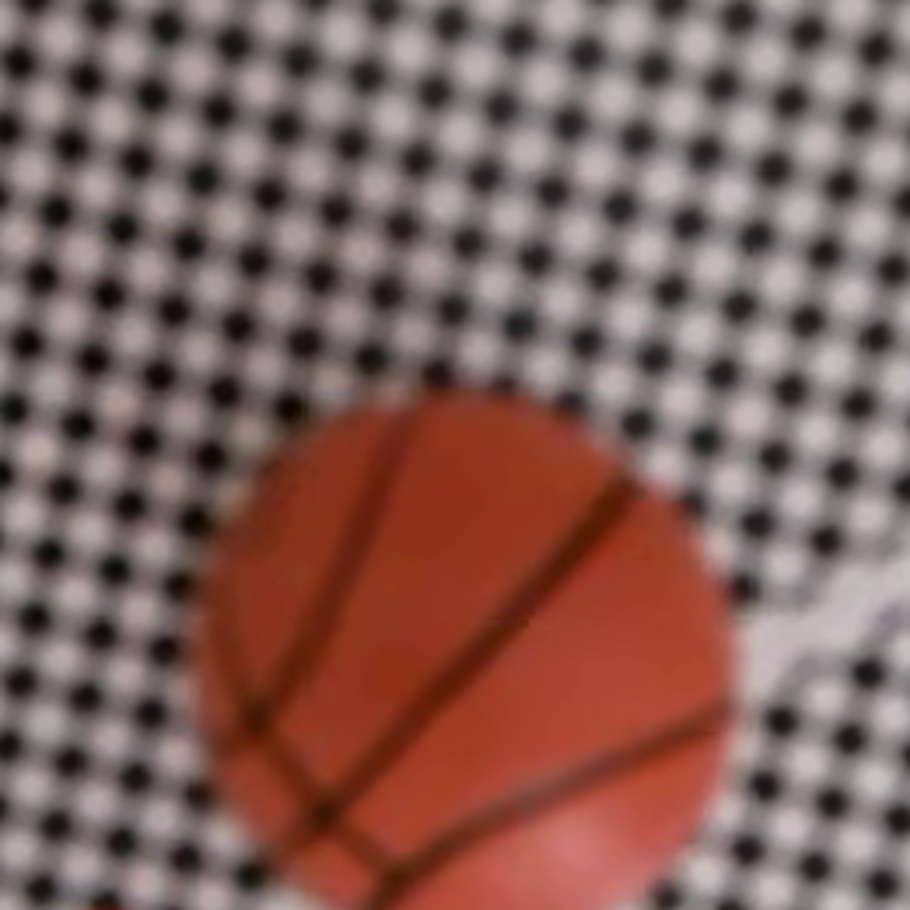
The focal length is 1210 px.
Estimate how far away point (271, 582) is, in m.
0.130
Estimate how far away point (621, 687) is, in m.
0.124
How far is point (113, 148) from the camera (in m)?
0.179
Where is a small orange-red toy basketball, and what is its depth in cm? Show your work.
Pixel: (463, 635)
Edges: (246, 503), (678, 849)
Span in pixels = sqrt((678 - 246)^2 + (849 - 503)^2) = 553 px
True span: about 5.8 cm
Depth = focal length * true span / span in pixels = 1210 * 5.8 / 553 = 12.7 cm
